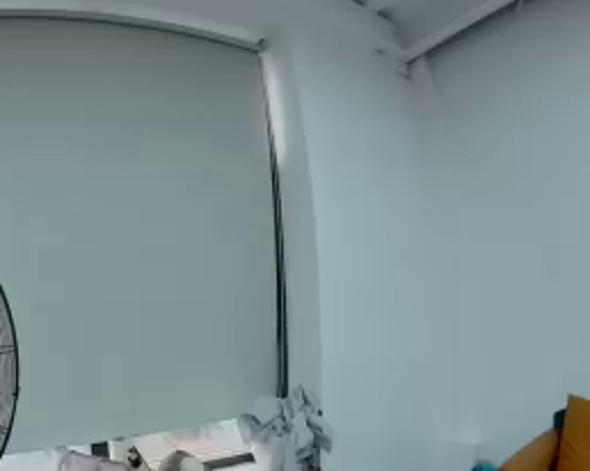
In this image, which is closer: the spot at pixel (399,442) or the spot at pixel (154,291)? Answer in a sentence.
Of the spot at pixel (399,442) and the spot at pixel (154,291), the one in front from the camera's view is the spot at pixel (154,291).
depth from camera for the spot at pixel (56,268)
Roughly is fine. Answer in a sentence.
The spot at pixel (56,268) lies at roughly 1.1 m from the camera.
Would you say the spot at pixel (216,85) or the spot at pixel (42,67) is farther from the camera? Answer in a sentence.
Of the spot at pixel (216,85) and the spot at pixel (42,67), the camera is farther from the spot at pixel (216,85).
Which is further into the scene, the spot at pixel (30,350) or the spot at pixel (277,62)? Answer in a sentence.
In terms of distance to the camera, between the spot at pixel (30,350) and the spot at pixel (277,62) the larger belongs to the spot at pixel (277,62).
How far are the spot at pixel (56,268) and the spot at pixel (399,442) from each other? Roughly is fine. Answer in a sentence.
The segment joining the spot at pixel (56,268) and the spot at pixel (399,442) has a length of 1.9 m.
